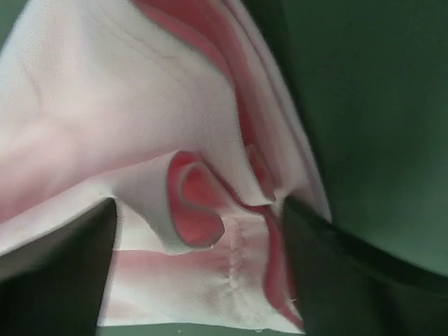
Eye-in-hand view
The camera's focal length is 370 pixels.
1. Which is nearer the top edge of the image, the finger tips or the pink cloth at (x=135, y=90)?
the pink cloth at (x=135, y=90)
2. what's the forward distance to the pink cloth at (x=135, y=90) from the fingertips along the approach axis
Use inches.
1.0
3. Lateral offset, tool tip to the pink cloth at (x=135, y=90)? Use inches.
left by 0.9
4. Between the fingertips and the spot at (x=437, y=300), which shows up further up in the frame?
the fingertips
